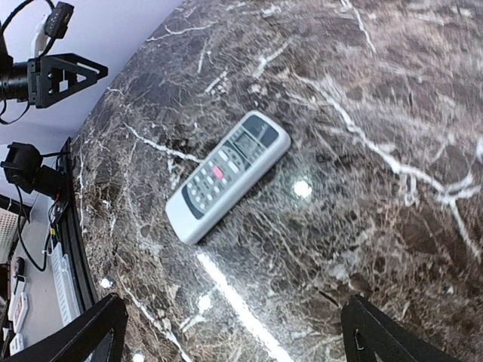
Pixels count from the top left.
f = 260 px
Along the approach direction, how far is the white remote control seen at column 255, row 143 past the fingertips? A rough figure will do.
Roughly 15 centimeters ahead of the tips.
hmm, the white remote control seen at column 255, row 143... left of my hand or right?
Right, as far as I can tell.
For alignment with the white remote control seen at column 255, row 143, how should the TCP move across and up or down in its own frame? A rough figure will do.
It's 2 centimeters to the right and 2 centimeters up in the gripper's frame.
